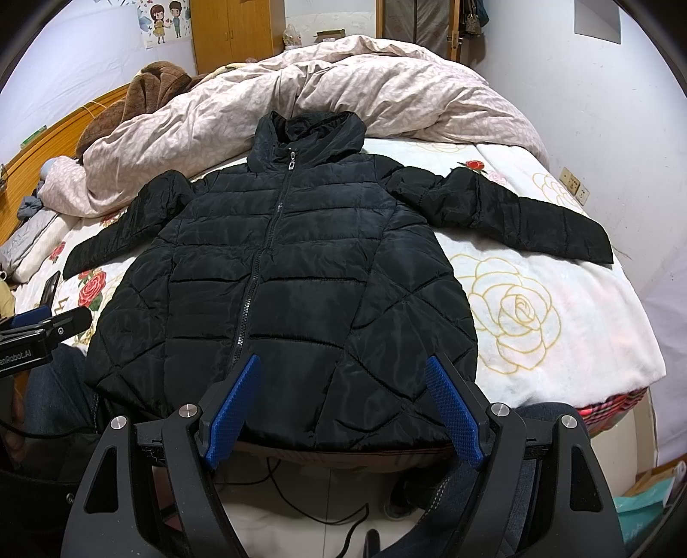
Depth comparison between the spot at x=201, y=339 and the black quilted hooded jacket at x=275, y=275: which is farther?
(a) the spot at x=201, y=339
(b) the black quilted hooded jacket at x=275, y=275
Answer:
b
Estimate the distance between the camera and the spot at x=300, y=511.
(a) 153 millimetres
(b) 307 millimetres
(c) 217 millimetres
(d) 107 millimetres
Answer:
b
Depth estimate for the spot at x=191, y=171, please.
(a) 2083 millimetres
(b) 589 millimetres
(c) 1108 millimetres
Answer:
b
Tell me the distance between the black quilted hooded jacket at x=275, y=275 and the spot at x=201, y=339.
(a) 121 millimetres
(b) 209 millimetres
Answer:
a
Is the spot at x=392, y=172 farther from the camera than the spot at x=409, y=80, or is it the other way around?
(a) the spot at x=409, y=80
(b) the spot at x=392, y=172
Answer:
a
distance the spot at x=300, y=511 and the spot at x=392, y=172
(a) 633 millimetres
(b) 374 millimetres
(c) 1808 millimetres
(d) 1069 millimetres
Answer:
a
Please determine how far apart the spot at x=369, y=228 and the spot at x=191, y=171 are.
(a) 887 millimetres
(b) 350 millimetres
(c) 557 millimetres
(d) 1412 millimetres
Answer:
c
Is the spot at x=499, y=416 more distant from the camera than 30 millimetres?
(a) No
(b) Yes
Answer:
b
